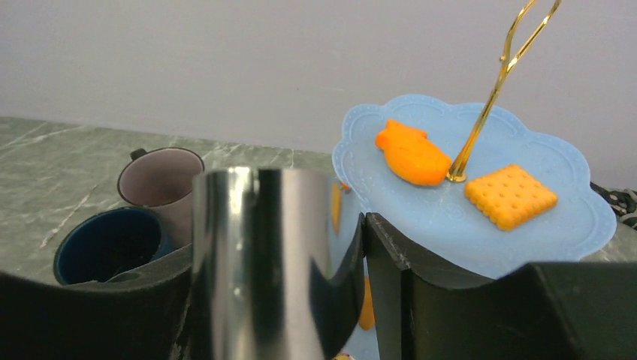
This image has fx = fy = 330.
the square cracker at (x=511, y=196) grasp width (millimetres) = 33
the square cracker at (x=511, y=196) to the shiny metal cylinder at (x=259, y=262) straight line (millimetres) = 153
the square cracker at (x=511, y=196) range from camera (millimetres) = 176
